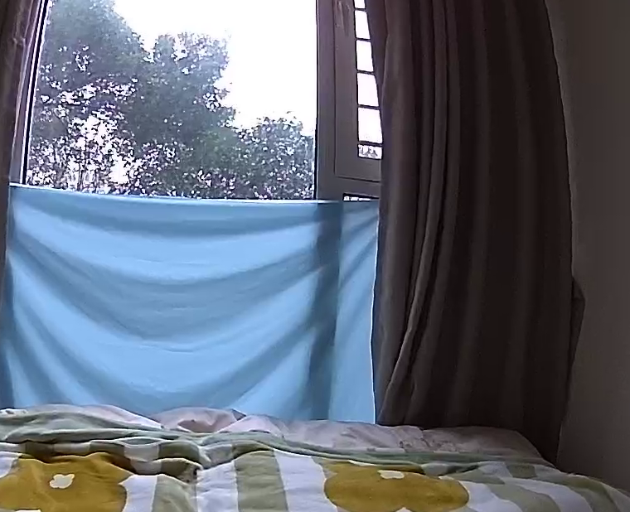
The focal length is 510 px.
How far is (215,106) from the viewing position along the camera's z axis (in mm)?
1445

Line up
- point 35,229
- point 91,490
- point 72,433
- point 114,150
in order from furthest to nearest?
point 114,150 > point 35,229 > point 72,433 > point 91,490

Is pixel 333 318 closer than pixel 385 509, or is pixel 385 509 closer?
pixel 385 509

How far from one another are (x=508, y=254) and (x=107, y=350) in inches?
44.55

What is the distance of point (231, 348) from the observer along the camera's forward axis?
136.6cm

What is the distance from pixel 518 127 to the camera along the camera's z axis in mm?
1364

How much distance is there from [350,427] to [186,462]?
1.466ft

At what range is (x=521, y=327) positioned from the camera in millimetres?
1332

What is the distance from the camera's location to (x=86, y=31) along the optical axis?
1370mm

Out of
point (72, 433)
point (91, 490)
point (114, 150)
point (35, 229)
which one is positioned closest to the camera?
point (91, 490)

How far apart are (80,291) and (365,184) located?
85.9 cm

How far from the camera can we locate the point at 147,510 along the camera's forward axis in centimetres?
65.9

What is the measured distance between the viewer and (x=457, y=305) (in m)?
1.311

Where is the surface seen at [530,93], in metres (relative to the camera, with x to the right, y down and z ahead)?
(0.650, -0.514, 1.379)

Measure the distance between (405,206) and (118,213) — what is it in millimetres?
762

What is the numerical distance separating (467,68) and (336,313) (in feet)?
2.669

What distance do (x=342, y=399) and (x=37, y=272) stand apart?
937 millimetres

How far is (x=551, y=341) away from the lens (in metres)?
1.315

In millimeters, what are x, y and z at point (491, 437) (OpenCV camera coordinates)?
(458, 421, 1169)

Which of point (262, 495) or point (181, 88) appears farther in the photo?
point (181, 88)

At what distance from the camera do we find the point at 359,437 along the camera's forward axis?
109.4 centimetres

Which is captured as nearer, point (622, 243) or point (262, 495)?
point (262, 495)

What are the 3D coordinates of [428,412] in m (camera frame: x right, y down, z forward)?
(0.310, 0.396, 1.291)
